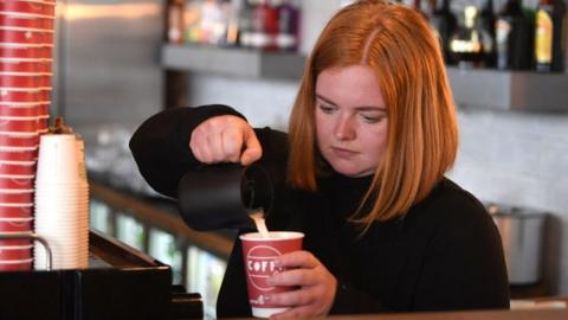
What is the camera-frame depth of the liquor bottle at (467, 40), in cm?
512.7
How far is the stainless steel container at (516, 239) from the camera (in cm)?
487.5
